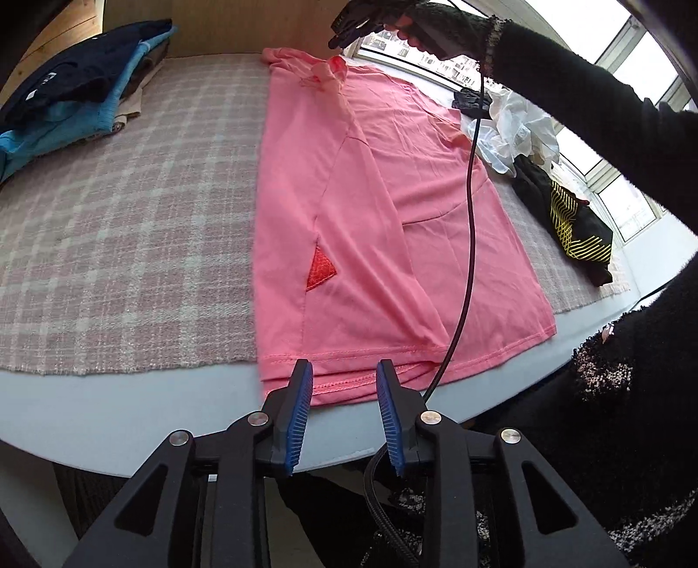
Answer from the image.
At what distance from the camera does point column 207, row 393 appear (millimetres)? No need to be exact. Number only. 142
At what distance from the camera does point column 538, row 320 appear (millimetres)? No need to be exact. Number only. 261
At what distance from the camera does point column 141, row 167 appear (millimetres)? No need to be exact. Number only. 185
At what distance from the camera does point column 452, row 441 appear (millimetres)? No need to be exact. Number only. 63
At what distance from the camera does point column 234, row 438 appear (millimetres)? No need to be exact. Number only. 64
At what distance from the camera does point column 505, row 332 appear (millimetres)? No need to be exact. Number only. 233
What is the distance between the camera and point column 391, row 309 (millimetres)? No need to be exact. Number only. 198
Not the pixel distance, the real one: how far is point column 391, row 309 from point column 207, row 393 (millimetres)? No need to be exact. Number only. 141
